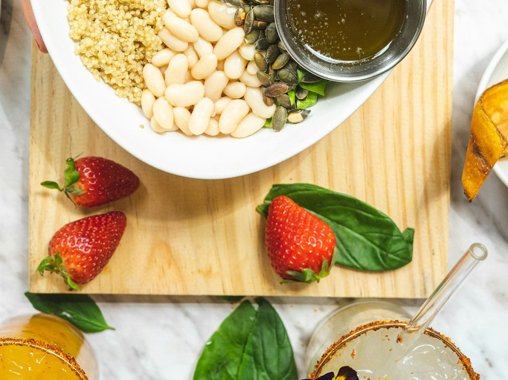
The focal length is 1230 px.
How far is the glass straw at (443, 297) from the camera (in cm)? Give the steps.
Edge pixels: (483, 245), (401, 343)
Real span ~ 6.3 cm
Span in the image = sqrt((483 - 401)**2 + (343 - 245)**2) = 128 px
Distance from the camera = focal length * real span / span in the image = 1230 * 6.3 / 128 = 60.5 cm
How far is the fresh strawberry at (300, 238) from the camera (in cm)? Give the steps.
Edge pixels: (286, 196), (286, 280)
Real span ~ 4.4 cm
Span in the image = 280 - 196 = 84 px
Distance from the camera = focal length * real span / span in the image = 1230 * 4.4 / 84 = 64.4 cm
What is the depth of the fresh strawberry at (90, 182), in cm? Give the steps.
Edge pixels: (40, 183), (139, 183)
Real span ~ 5.2 cm
Span in the image = 139 - 40 = 99 px
Distance from the camera = focal length * real span / span in the image = 1230 * 5.2 / 99 = 64.6 cm
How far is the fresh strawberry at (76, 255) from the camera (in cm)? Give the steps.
Edge pixels: (113, 211), (71, 290)
Real span ~ 4.7 cm
Span in the image = sqrt((113 - 71)**2 + (290 - 211)**2) = 89 px
Distance from the camera = focal length * real span / span in the image = 1230 * 4.7 / 89 = 65.0 cm
